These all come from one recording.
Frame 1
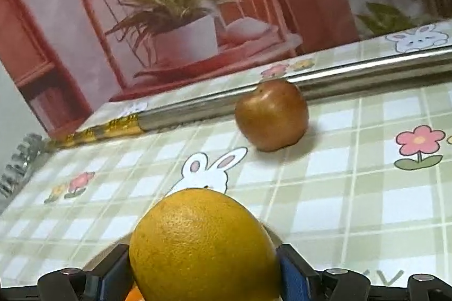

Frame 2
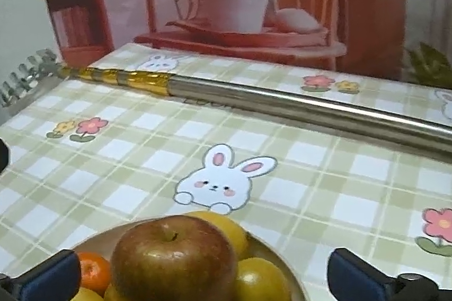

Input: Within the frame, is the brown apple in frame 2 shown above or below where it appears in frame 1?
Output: below
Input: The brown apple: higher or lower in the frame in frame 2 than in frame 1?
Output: lower
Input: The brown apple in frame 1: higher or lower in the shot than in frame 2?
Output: higher
